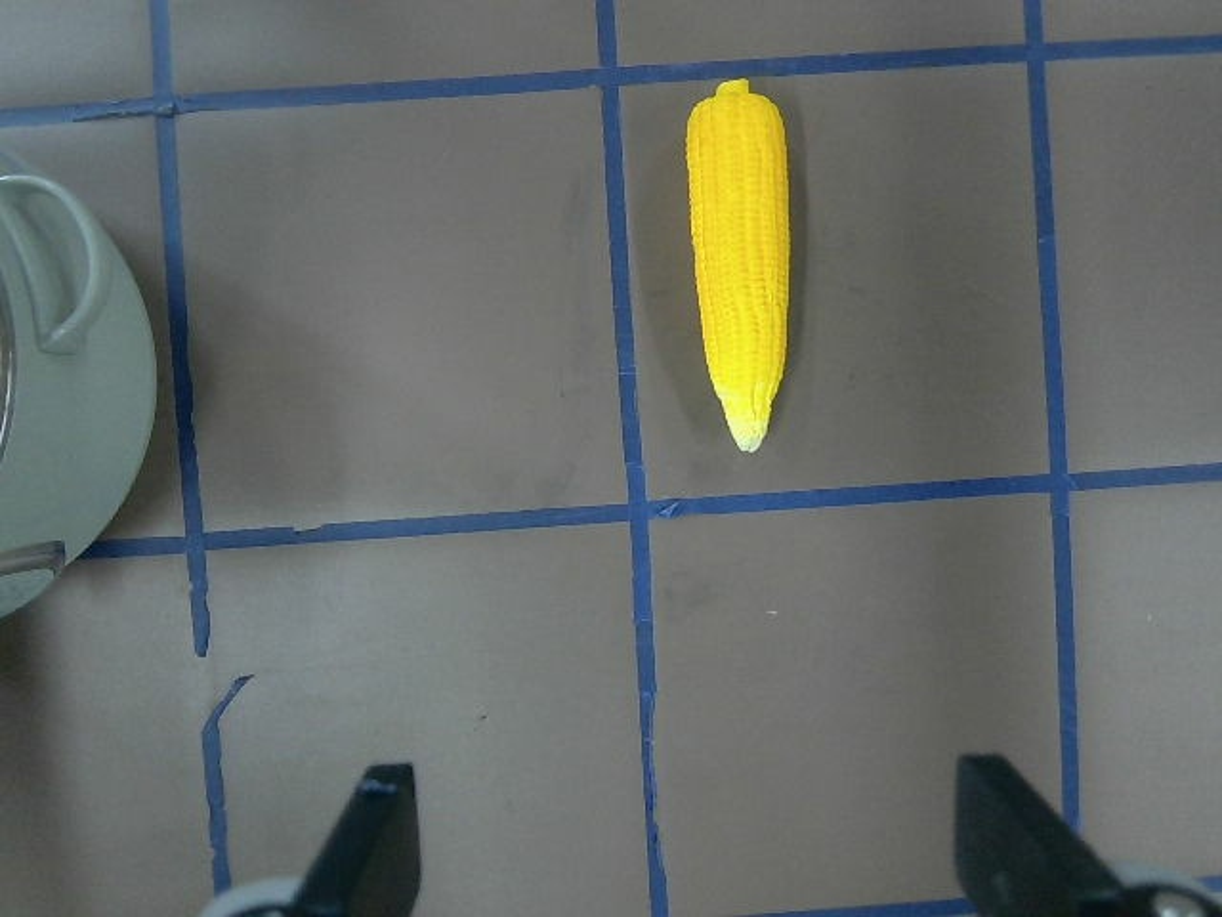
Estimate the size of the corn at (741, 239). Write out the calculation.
Real span ≈ 18.9 cm
Opposite edges: (731, 81), (755, 449)
Apparent span = √((755 − 731)² + (449 − 81)²) = 369 px
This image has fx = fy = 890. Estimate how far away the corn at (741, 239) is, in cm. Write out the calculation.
Distance from the camera = focal length × real span / apparent span = 890 × 18.9 / 369 = 45.6 cm
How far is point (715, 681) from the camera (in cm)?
49.5
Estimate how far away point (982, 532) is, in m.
0.495
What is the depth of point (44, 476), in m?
0.378
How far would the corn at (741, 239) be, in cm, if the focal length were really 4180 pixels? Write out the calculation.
Distance from the camera = focal length × real span / apparent span = 4180 × 18.9 / 369 = 214.1 cm
